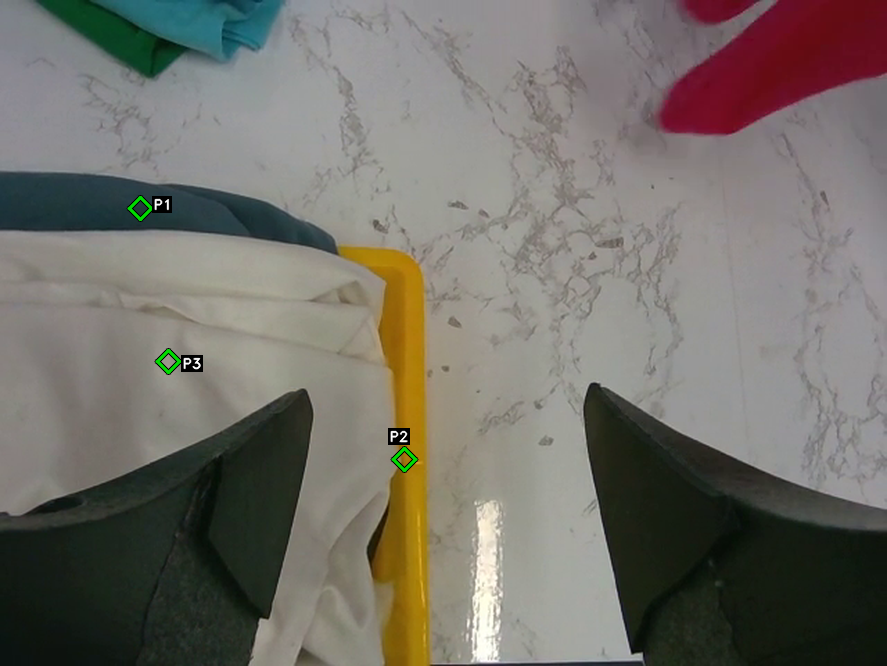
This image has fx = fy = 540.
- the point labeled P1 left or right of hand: left
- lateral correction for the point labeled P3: left
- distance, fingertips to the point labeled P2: 15 cm
